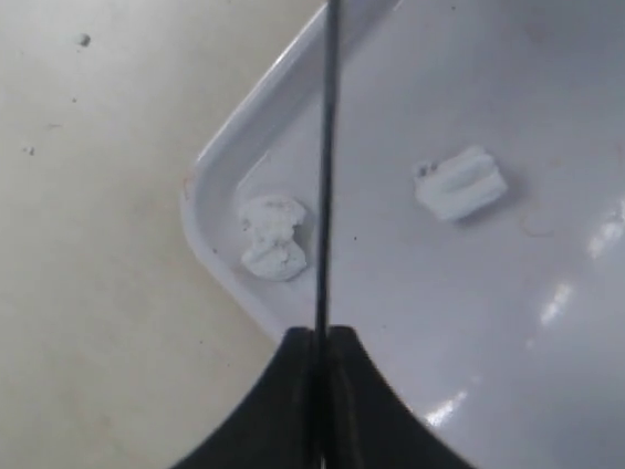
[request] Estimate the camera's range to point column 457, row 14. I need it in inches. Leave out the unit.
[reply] 7.1
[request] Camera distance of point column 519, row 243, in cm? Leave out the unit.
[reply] 18.7
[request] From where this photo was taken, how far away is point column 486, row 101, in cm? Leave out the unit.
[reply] 18.2
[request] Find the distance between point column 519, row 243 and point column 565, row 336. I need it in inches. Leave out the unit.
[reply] 1.4
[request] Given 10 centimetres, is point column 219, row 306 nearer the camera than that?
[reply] Nope
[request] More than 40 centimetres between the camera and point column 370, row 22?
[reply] Nope
